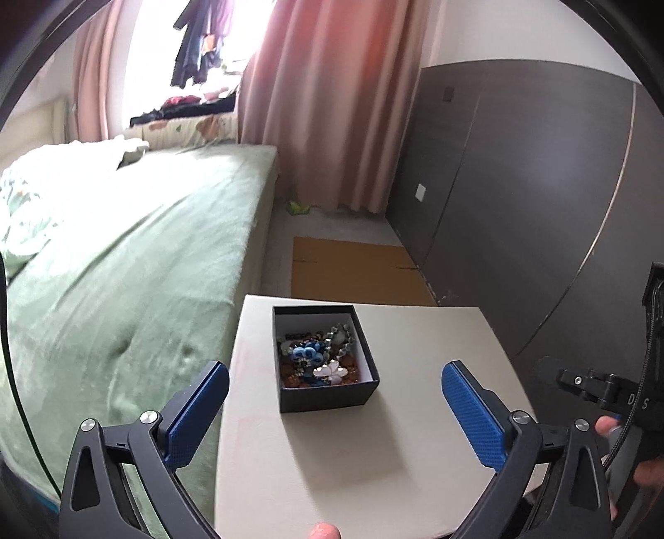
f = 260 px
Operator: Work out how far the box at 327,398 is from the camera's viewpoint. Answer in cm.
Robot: 24.4 cm.
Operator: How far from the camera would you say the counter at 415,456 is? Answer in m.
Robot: 0.230 m.
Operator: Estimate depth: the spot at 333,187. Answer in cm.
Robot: 152.5 cm.
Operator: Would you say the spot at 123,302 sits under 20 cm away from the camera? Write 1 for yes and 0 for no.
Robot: 0
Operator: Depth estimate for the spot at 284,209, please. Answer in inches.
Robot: 65.1 in.
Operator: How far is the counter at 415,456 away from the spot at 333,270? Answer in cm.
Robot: 102.5 cm.
